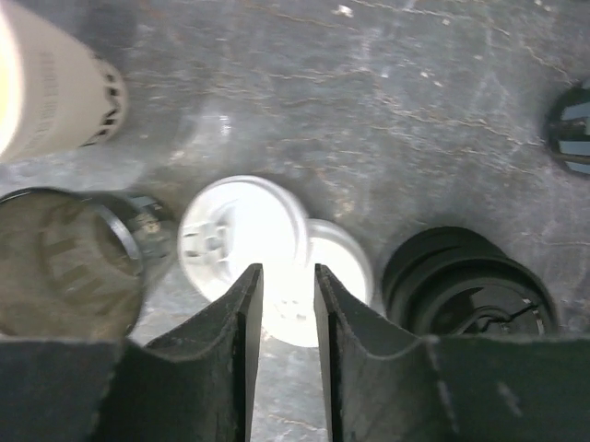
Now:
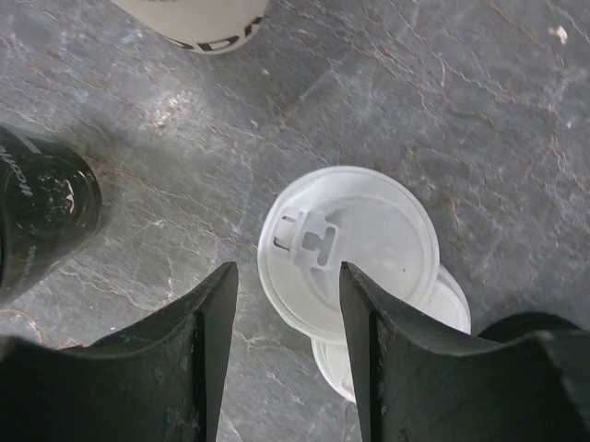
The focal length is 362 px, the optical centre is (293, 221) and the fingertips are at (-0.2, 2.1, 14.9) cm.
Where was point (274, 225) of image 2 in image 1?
[182, 242]
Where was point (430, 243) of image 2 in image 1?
[291, 215]
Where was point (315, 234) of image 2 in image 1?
[213, 237]
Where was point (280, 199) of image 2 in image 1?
[181, 222]
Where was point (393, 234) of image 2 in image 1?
[264, 218]
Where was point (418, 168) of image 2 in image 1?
[281, 157]
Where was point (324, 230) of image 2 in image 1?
[217, 233]
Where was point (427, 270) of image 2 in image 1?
[297, 235]
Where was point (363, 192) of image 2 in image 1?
[233, 196]
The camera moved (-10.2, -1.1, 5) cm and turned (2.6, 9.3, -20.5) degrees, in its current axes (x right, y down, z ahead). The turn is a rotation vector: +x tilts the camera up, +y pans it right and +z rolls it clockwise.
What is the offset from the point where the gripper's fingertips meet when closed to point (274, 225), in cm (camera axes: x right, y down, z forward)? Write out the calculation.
Same point in image 1: (182, 242)
Lens distortion: small
Without the rotation = (182, 242) rotated by (-2.6, -9.3, 20.5) degrees = (111, 206)
Parallax in x = 111 - 274 = -163 px
Pixels from centre = 111 - 293 = -182 px
Depth = (focal length * move right - pixels from centre * move ahead) / parallax = (362 * (-10.2) - (-182) * 5) / (-163) = (-3692.4 - (-910)) / (-163) = -2782.4 / (-163) = 17.1 cm
Right of the camera = (x - centre x) * depth / focal length = (274 - 293) * 17.1 / 362 = -0.9 cm
Down from the camera = (y - centre y) * depth / focal length = (225 - 221) * 17.1 / 362 = 0.2 cm
Offset = (right, down, depth) - fingertips = (-0.9, 0.2, 17.1) - (-0.2, 2.1, 14.9) = (-0.7, -1.9, 2.2) cm
Between the fingers? no
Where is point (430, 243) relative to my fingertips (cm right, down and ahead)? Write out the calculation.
Same point in image 1: (291, 215)
Lens distortion: small
Without the rotation = (291, 215) rotated by (-2.6, -9.3, 20.5) degrees = (232, 220)
Parallax in x = 232 - 430 = -198 px
Pixels from centre = 232 - 293 = -61 px
Depth = (focal length * move right - pixels from centre * move ahead) / parallax = (362 * (-10.2) - (-61) * 5) / (-198) = (-3692.4 - (-305)) / (-198) = -3387.4 / (-198) = 17.1 cm
Right of the camera = (x - centre x) * depth / focal length = (430 - 293) * 17.1 / 362 = 6.5 cm
Down from the camera = (y - centre y) * depth / focal length = (243 - 221) * 17.1 / 362 = 1.0 cm
Offset = (right, down, depth) - fingertips = (6.5, 1.0, 17.1) - (-0.2, 2.1, 14.9) = (6.7, -1.1, 2.2) cm
Between the fingers? no
